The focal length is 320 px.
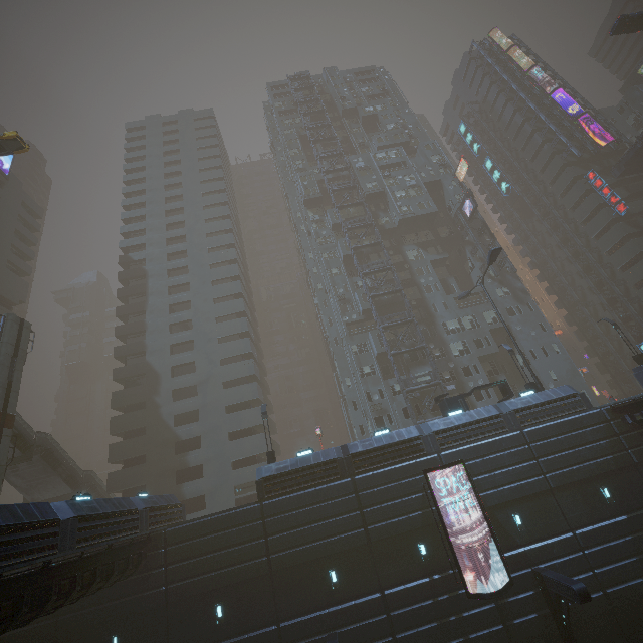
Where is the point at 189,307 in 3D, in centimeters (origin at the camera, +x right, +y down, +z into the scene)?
(-1806, -185, 4394)

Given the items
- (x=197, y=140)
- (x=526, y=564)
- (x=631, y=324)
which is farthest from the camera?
(x=197, y=140)

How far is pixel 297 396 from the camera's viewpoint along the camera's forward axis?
2766 inches

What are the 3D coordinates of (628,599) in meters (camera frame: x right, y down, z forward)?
(16.93, 15.32, 17.73)

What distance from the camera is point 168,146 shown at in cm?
5884

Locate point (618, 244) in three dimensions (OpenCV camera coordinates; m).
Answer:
(42.13, -10.91, 45.62)

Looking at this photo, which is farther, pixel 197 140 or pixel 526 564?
pixel 197 140

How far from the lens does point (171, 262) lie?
46.8m

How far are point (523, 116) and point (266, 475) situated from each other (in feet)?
228

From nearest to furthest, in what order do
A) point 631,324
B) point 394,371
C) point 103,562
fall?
1. point 103,562
2. point 394,371
3. point 631,324

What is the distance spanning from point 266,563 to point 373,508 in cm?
700

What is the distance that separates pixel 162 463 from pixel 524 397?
116 feet

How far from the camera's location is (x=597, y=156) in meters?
51.8

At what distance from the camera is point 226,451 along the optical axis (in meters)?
35.0

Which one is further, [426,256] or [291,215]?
[291,215]

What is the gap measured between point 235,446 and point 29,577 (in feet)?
78.8

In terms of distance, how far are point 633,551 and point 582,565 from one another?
3.24 m

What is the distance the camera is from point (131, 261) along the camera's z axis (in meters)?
47.2

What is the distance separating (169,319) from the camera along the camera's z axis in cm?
4250

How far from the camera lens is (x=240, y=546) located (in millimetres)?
19312

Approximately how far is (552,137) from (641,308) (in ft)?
101

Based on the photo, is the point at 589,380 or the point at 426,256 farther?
the point at 589,380

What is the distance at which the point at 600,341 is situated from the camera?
168ft
